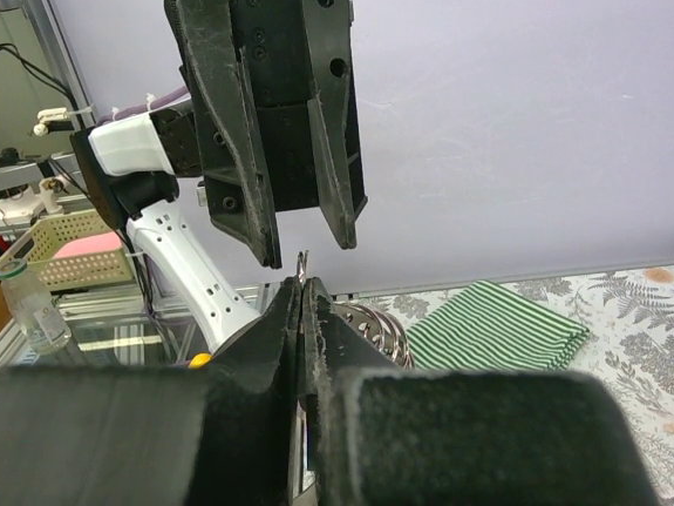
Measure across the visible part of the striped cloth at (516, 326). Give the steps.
True size ≈ 23.2 cm
Endpoints: (414, 326), (581, 326)
Size in pixels = 581 - 414 = 167 px
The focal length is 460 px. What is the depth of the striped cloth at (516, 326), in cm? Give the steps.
Depth = focal length · true size / size in pixels = 460 · 23.2 / 167 = 63.9 cm
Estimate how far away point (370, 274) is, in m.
0.863
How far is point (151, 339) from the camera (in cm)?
79.4
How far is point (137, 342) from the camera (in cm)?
79.2
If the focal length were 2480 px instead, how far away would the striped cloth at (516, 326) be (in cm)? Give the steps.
Depth = focal length · true size / size in pixels = 2480 · 23.2 / 167 = 344.5 cm
